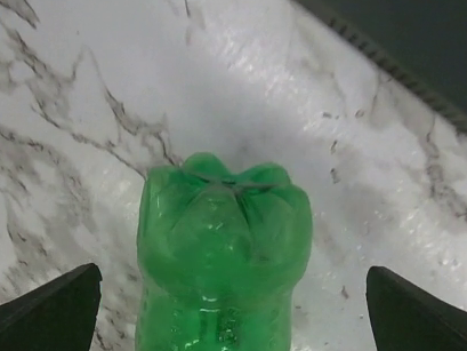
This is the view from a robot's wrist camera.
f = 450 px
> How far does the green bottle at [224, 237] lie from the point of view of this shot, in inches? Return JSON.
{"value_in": 5.3}
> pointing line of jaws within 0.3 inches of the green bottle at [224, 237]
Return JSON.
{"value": false}
